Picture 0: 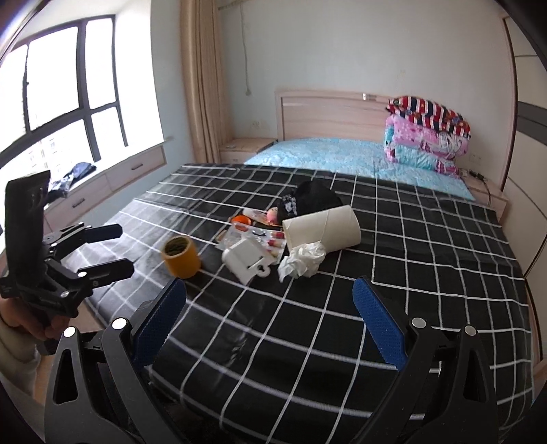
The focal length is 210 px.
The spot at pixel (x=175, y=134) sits 1.476 metres from the camera.
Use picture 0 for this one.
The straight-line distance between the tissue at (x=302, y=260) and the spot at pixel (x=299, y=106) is 1.807 metres.
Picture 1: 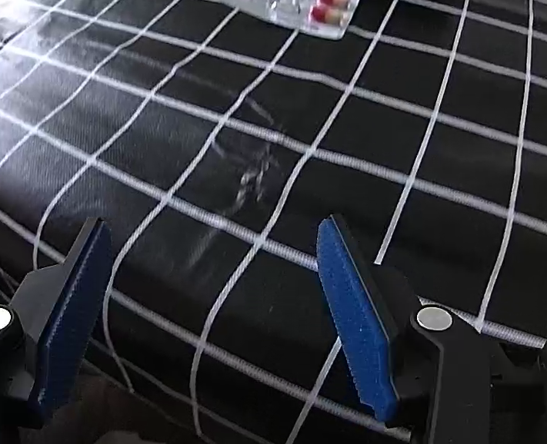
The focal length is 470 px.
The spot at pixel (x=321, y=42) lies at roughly 0.250 metres from the camera.
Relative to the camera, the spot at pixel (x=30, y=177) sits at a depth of 0.209 metres.
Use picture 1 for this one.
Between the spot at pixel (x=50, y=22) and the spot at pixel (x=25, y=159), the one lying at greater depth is the spot at pixel (x=50, y=22).
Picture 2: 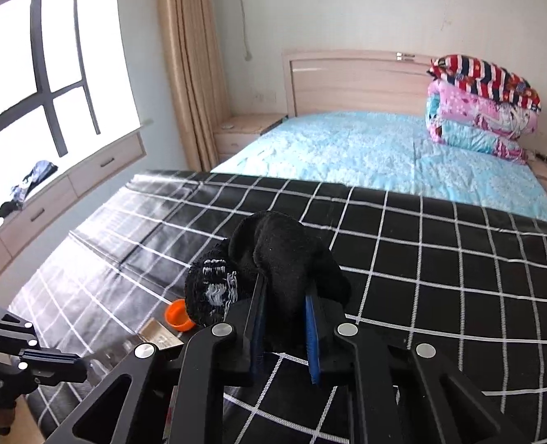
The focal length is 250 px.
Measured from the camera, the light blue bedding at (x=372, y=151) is 1.013 metres away.
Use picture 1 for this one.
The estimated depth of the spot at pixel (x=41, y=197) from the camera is 0.202 metres.
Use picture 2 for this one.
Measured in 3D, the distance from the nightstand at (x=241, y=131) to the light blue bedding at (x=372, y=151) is 0.922 metres.
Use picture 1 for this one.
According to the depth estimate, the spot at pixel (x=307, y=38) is 0.253 metres from the camera.
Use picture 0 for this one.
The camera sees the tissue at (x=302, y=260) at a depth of 0.223 metres.
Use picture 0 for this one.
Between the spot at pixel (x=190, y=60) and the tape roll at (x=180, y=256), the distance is 1.768 metres.
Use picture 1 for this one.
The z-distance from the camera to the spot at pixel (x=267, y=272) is 0.180 metres.
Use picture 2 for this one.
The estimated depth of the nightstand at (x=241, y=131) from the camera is 1.603 metres.
